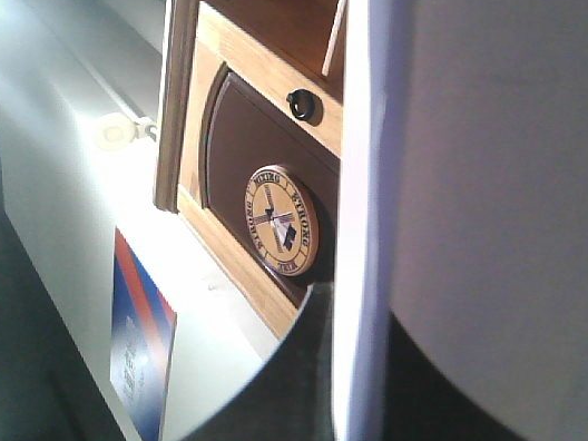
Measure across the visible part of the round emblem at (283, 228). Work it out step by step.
Actual size ≈ 18.2 cm
Edges: (268, 166), (295, 274)
Size in the image = √((295 - 268)² + (274 - 166)²) = 111 px
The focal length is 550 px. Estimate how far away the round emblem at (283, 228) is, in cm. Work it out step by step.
Depth = focal length × actual size / size in the image = 550 × 18.2 / 111 = 90.2 cm
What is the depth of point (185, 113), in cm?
113.8
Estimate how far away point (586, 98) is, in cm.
26.8
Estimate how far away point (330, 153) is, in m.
0.796
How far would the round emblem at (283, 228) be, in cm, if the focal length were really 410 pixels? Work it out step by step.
Depth = focal length × actual size / size in the image = 410 × 18.2 / 111 = 67.2 cm
